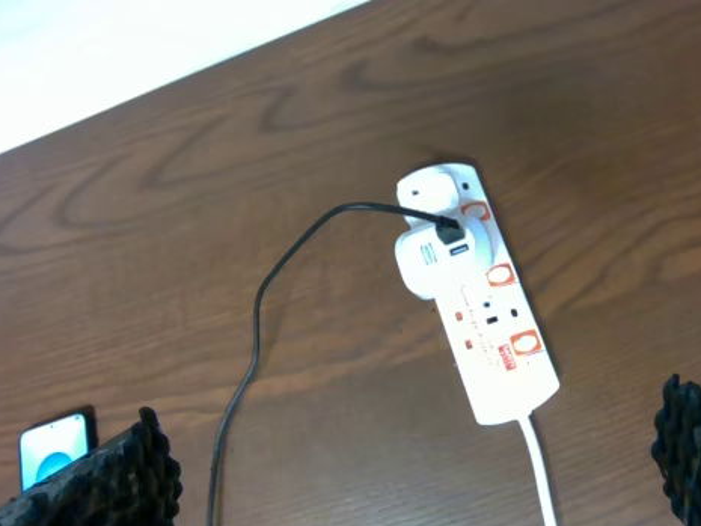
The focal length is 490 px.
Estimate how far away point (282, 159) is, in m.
0.466
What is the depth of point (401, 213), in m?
0.390
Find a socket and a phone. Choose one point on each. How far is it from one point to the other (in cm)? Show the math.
Socket: at (481, 318), depth ≈ 36.5 cm
Phone: at (58, 446), depth ≈ 43.4 cm
Gap across the image ≈ 38.7 cm
Depth gap = 43.4 − 36.5 = 6.9 cm
Straight-line distance = √(gap across the image² + depth gap²) = √(38.7² + 6.9²) = 39.3 cm
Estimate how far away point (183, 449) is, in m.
0.418
